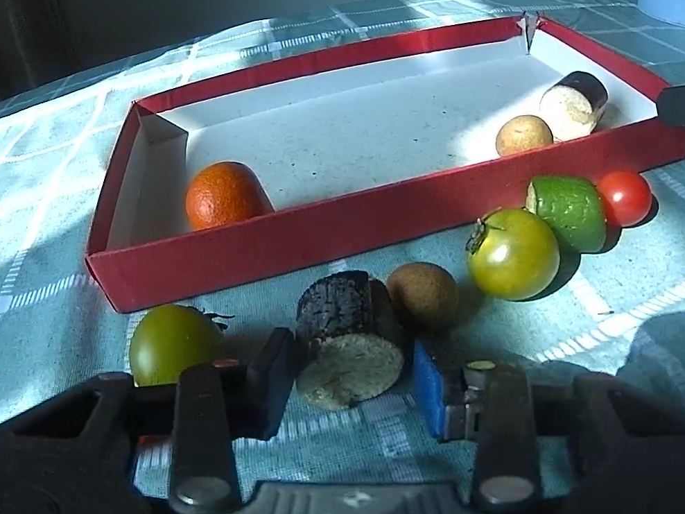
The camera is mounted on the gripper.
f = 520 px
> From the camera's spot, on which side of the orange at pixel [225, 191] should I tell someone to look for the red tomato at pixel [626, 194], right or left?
right
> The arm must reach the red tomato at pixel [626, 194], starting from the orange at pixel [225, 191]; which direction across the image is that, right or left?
right
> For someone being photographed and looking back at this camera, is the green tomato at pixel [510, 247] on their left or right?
left
